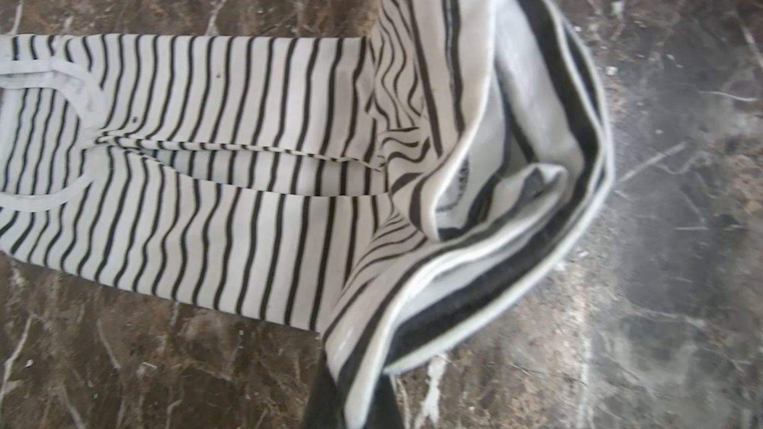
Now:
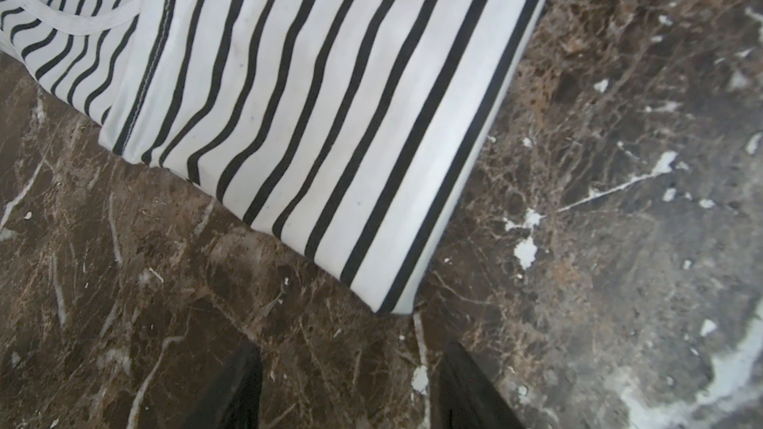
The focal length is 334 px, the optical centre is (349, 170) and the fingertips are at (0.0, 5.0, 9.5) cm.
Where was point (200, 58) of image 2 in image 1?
[145, 209]
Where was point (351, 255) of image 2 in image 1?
[287, 304]
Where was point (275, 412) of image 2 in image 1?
[255, 420]
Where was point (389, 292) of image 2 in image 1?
[311, 316]
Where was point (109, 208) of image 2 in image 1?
[99, 331]
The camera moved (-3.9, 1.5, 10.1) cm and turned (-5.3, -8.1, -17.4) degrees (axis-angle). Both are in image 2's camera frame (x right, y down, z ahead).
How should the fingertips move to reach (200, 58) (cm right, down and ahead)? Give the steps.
In image 1: (145, 209)
Lens distortion: small, but non-square pixels can throw off triangulation
Estimated depth ≈ 18.0 cm
Right of the camera ≈ -8.1 cm
Down from the camera ≈ -5.6 cm
From the fingertips = (right, down, depth) − fingertips = (-8.1, -5.6, 18.0) − (0.0, 5.0, 9.5) = (-8.1, -10.6, 8.5) cm
If I closed now, would that point be between the fingertips? no
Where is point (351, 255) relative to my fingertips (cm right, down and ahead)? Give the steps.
In image 1: (287, 304)
Lens distortion: small, but non-square pixels can throw off triangulation
Estimated depth ≈ 14.3 cm
Right of the camera ≈ 0.1 cm
Down from the camera ≈ 3.4 cm
From the fingertips = (right, down, depth) − fingertips = (0.1, 3.4, 14.3) − (0.0, 5.0, 9.5) = (0.1, -1.6, 4.8) cm
If I closed now, would that point be between the fingertips? no
